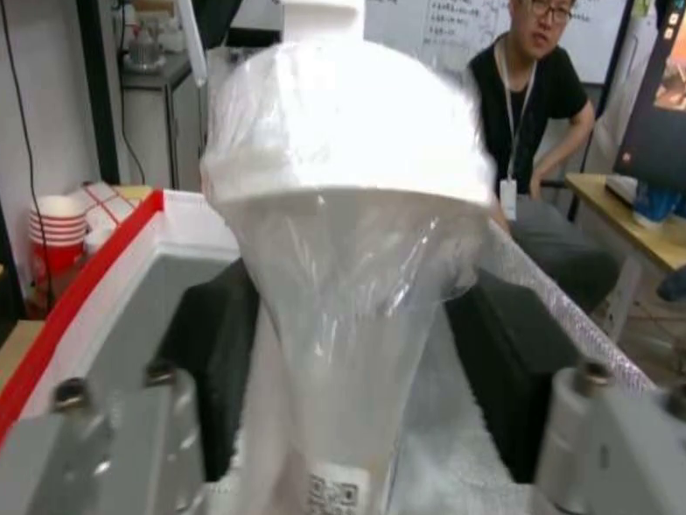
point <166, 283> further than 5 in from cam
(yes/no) yes
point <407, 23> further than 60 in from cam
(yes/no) yes
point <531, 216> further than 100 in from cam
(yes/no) no
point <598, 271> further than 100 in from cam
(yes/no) no
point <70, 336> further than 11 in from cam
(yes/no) no
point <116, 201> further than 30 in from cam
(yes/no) yes
